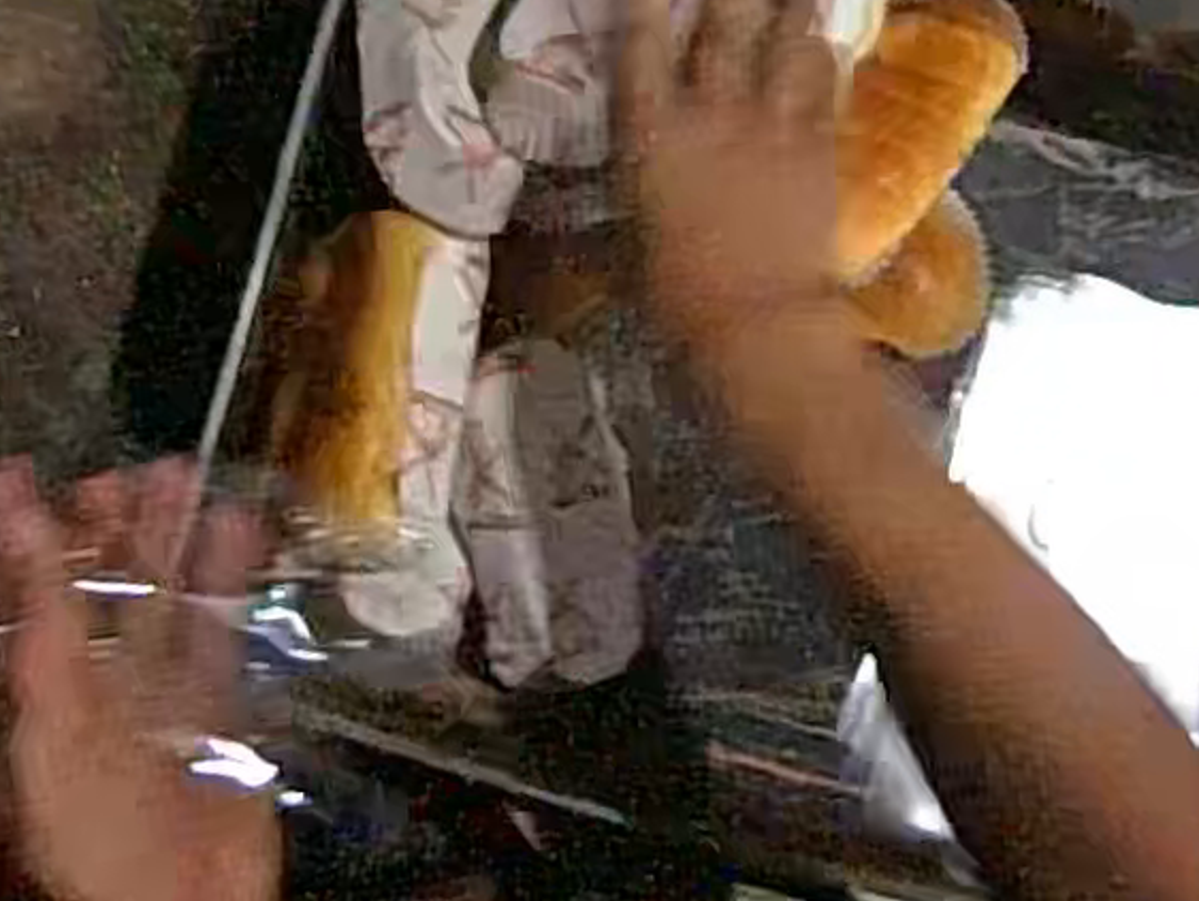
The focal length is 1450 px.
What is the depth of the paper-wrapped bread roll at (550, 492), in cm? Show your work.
Opposite edges: (511, 340), (579, 689)
Physical size: about 13.8 cm
Size in the image = sqrt((579 - 511)^2 + (689 - 340)^2) = 356 px
Depth = focal length * physical size / size in the image = 1450 * 13.8 / 356 = 56.2 cm
